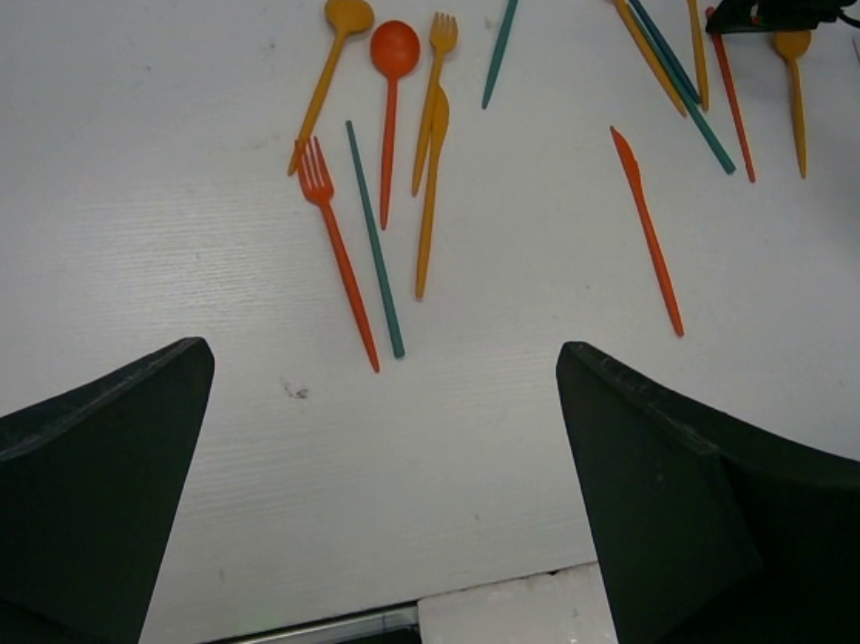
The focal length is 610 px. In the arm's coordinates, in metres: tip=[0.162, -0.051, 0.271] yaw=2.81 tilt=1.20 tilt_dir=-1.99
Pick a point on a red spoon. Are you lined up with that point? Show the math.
Red spoon: pixel (392, 40)
Going straight down, the gripper lands at: (310, 430)
Offset right in the picture: about 0.048 m
Offset up in the picture: about 0.300 m
Picture right, in the arm's axes = (cos(yaw), sin(yaw)) = (cos(2.81), sin(2.81)) = (-0.946, 0.326)
Picture up, in the arm's axes = (-sin(yaw), cos(yaw)) = (-0.326, -0.946)
Move = offset right * picture right + offset up * picture up = 0.048 * (-0.946, 0.326) + 0.300 * (-0.326, -0.946) = (-0.143, -0.268) m
New position = tip + move = (0.162, -0.051) + (-0.143, -0.268) = (0.019, -0.319) m
Length of the move = sqrt((-0.143)^2 + (-0.268)^2) = 0.304 m
Lined up (within 0.02 m)? 0.304 >= 0.02, so no
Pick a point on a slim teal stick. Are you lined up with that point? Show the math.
Slim teal stick: pixel (358, 169)
Going straight down, the gripper lands at: (310, 430)
Offset right in the picture: about 0.026 m
Offset up in the picture: about 0.192 m
Picture right, in the arm's axes = (cos(yaw), sin(yaw)) = (cos(2.81), sin(2.81)) = (-0.946, 0.326)
Picture up, in the arm's axes = (-sin(yaw), cos(yaw)) = (-0.326, -0.946)
Move = offset right * picture right + offset up * picture up = 0.026 * (-0.946, 0.326) + 0.192 * (-0.326, -0.946) = (-0.087, -0.173) m
New position = tip + move = (0.162, -0.051) + (-0.087, -0.173) = (0.075, -0.224) m
Length of the move = sqrt((-0.087)^2 + (-0.173)^2) = 0.194 m
Lined up (within 0.02 m)? 0.194 >= 0.02, so no
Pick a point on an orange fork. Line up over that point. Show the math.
Orange fork: pixel (314, 176)
Going straight down, the gripper lands at: (310, 430)
Offset right in the picture: about -0.007 m
Offset up in the picture: about 0.182 m
Picture right, in the arm's axes = (cos(yaw), sin(yaw)) = (cos(2.81), sin(2.81)) = (-0.946, 0.326)
Picture up, in the arm's axes = (-sin(yaw), cos(yaw)) = (-0.326, -0.946)
Move = offset right * picture right + offset up * picture up = -0.007 * (-0.946, 0.326) + 0.182 * (-0.326, -0.946) = (-0.053, -0.174) m
New position = tip + move = (0.162, -0.051) + (-0.053, -0.174) = (0.109, -0.225) m
Length of the move = sqrt((-0.053)^2 + (-0.174)^2) = 0.182 m
Already lined up (within 0.02 m)? 0.182 >= 0.02, so no
